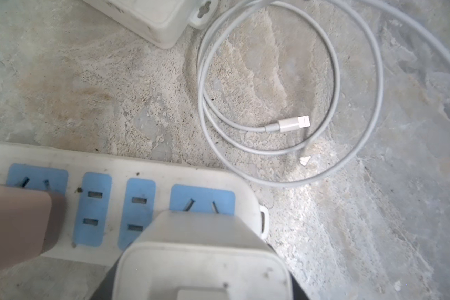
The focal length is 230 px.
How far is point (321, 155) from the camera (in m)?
0.148
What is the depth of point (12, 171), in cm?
14.4
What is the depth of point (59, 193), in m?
0.136
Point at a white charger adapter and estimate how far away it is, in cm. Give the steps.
Pixel: (198, 261)
Opposite edges: (118, 262), (284, 262)
Span in pixels = 284 - 118 = 166 px
True span ≈ 4.5 cm
Distance = focal length * true span / span in pixels = 230 * 4.5 / 166 = 6.2 cm
